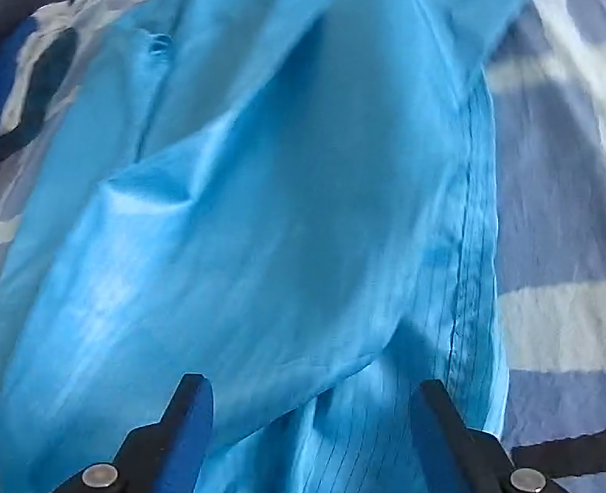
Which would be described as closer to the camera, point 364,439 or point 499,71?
point 364,439

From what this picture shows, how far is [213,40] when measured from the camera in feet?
1.231

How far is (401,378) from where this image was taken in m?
0.170

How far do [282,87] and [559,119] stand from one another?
149 mm

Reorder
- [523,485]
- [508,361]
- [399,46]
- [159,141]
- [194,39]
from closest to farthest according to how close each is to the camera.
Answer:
[523,485] < [508,361] < [399,46] < [159,141] < [194,39]

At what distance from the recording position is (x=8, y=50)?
1.630 feet

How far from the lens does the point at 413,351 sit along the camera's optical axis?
169mm

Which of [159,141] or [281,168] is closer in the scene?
[281,168]

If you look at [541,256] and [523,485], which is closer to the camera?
[523,485]

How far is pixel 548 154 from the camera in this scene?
0.197 m

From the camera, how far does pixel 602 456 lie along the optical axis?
5.19 inches

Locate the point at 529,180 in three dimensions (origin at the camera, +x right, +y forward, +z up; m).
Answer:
(0.101, 0.196, 0.030)

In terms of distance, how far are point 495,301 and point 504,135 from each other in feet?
0.303

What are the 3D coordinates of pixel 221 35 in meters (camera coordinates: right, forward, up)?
(-0.069, 0.374, 0.179)

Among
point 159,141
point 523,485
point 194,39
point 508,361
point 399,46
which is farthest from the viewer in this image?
point 194,39

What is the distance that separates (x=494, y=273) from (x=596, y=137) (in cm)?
8.5

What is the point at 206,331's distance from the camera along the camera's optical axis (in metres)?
0.196

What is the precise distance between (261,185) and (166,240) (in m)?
0.054

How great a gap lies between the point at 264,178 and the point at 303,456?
13.2 cm

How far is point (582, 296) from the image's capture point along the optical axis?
163mm

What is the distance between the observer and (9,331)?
31.5 cm

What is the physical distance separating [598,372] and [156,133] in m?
0.313

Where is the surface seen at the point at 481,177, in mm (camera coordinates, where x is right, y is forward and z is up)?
(79, 200, 31)
